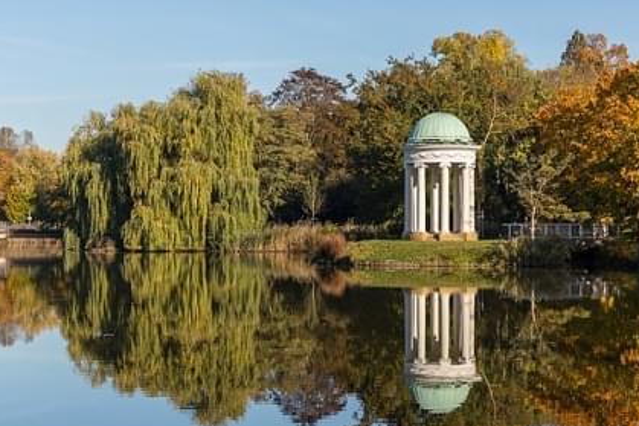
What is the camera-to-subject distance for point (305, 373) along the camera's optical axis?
15227mm

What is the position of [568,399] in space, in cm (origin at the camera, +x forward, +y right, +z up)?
(1301, 318, -238)

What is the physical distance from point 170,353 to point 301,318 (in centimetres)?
569

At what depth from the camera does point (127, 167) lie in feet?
173

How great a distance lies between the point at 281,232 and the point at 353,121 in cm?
1012

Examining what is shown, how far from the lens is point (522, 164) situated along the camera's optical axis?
46.7 m

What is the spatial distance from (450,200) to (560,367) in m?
34.5

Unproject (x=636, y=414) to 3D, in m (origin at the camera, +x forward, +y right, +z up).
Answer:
(12.09, 3.77, -2.39)

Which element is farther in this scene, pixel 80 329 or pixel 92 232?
pixel 92 232

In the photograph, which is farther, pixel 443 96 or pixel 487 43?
pixel 487 43

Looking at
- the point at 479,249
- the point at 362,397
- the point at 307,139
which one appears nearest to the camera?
the point at 362,397

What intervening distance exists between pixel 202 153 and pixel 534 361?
3871 centimetres

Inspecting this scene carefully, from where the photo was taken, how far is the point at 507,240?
41.6m

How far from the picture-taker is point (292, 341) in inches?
738

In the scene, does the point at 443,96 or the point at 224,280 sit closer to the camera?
the point at 224,280

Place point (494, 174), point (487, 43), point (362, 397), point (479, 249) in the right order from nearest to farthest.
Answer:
1. point (362, 397)
2. point (479, 249)
3. point (494, 174)
4. point (487, 43)

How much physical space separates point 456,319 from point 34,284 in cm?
1766

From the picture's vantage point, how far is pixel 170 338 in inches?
754

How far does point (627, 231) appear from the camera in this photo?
133 ft

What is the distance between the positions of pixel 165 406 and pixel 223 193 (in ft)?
131

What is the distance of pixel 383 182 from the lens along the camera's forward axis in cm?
5303

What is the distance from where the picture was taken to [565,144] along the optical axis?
45542mm

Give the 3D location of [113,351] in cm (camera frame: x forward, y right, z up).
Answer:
(1748, -354, -239)
